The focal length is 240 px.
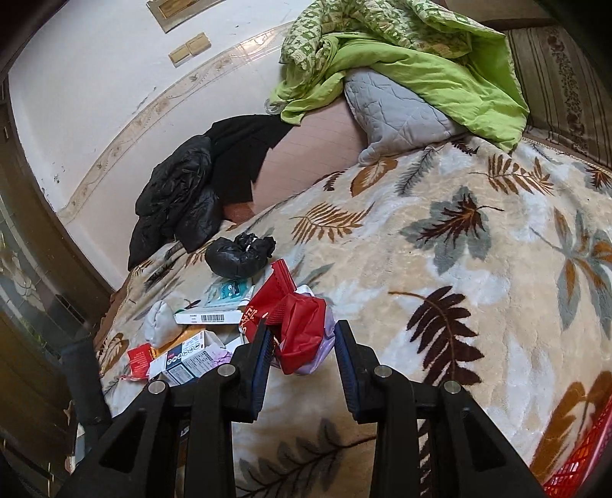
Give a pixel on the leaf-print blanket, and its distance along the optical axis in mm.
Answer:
[439, 249], 229 mm

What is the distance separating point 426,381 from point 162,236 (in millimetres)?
775

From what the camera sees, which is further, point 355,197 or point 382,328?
point 355,197

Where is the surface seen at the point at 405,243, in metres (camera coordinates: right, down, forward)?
(0.125, -0.026, 0.262)

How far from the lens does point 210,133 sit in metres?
0.72

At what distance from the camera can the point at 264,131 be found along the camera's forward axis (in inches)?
24.36

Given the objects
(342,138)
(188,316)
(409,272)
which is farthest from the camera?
(342,138)

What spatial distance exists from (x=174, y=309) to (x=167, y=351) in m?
0.16

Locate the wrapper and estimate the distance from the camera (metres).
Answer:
[294,326], 0.114 metres

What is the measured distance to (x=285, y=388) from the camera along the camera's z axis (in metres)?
0.19

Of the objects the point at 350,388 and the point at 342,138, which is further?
the point at 342,138

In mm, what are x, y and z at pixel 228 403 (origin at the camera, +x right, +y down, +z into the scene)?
(-24, 45, 64)

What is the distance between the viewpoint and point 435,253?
229 mm

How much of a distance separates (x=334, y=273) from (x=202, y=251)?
0.42 metres

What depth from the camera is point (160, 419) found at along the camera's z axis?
0.157 ft

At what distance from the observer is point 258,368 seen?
8.1 cm

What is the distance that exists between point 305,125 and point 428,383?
0.68 meters

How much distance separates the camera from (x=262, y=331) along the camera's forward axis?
0.10m

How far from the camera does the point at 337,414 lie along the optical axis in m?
0.15
